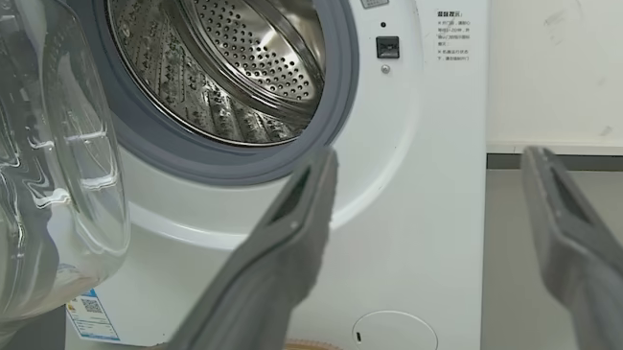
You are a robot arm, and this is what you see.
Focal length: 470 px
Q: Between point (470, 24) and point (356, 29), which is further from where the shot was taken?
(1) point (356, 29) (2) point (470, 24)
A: 1
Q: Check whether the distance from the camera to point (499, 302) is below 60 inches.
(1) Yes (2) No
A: 1
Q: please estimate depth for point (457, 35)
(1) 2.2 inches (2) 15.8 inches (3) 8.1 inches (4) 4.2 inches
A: 2
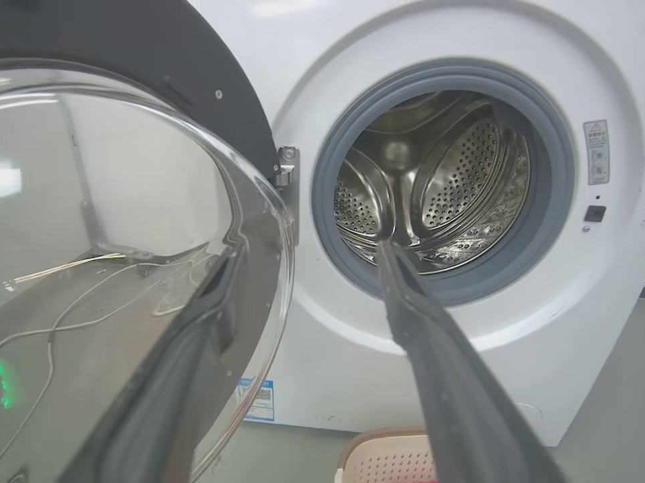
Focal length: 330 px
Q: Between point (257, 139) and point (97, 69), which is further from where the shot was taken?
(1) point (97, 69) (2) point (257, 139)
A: 2
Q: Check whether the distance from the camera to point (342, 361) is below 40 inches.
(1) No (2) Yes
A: 2
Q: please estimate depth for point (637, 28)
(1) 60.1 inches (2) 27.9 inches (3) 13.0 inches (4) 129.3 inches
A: 3
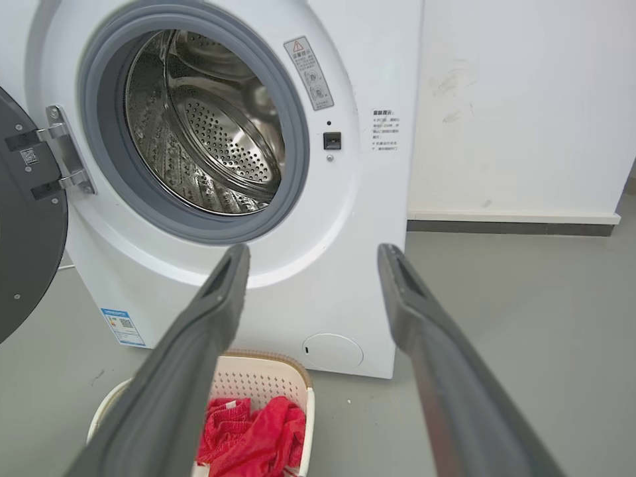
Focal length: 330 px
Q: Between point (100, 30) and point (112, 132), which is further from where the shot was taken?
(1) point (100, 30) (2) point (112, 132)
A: 2
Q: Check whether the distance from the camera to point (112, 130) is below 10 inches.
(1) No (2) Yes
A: 1
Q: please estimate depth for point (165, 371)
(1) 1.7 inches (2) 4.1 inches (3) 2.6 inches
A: 3
